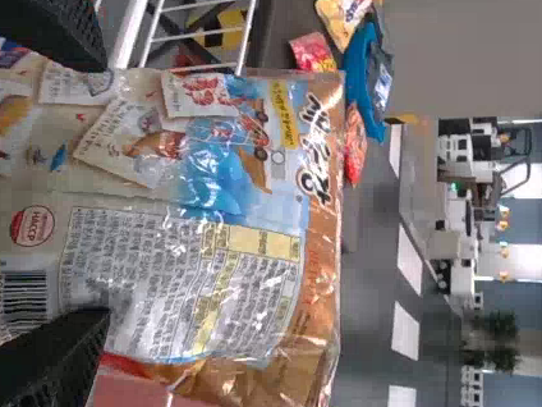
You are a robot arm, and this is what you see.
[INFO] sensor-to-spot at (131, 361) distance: 8 inches
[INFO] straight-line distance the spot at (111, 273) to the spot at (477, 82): 75 inches
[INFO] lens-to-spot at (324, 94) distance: 9 inches
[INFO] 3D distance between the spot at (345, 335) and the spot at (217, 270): 154 inches
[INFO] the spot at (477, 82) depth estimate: 72 inches
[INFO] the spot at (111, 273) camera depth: 7 inches
